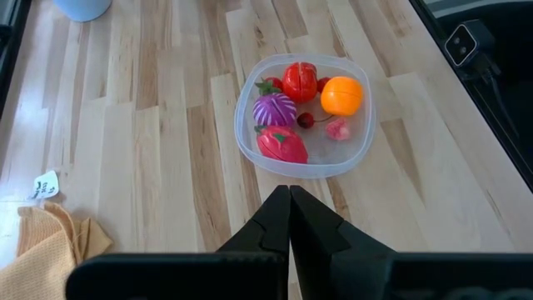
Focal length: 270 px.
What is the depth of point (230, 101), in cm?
41.2
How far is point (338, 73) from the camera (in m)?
0.411
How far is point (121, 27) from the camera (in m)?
0.508
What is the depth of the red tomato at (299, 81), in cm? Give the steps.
Real size: about 5.3 cm
Edges: (299, 62), (299, 102)
Size in the image = 102 - 62 = 40 px
Distance = focal length * real size / size in the image = 270 * 5.3 / 40 = 35.8 cm
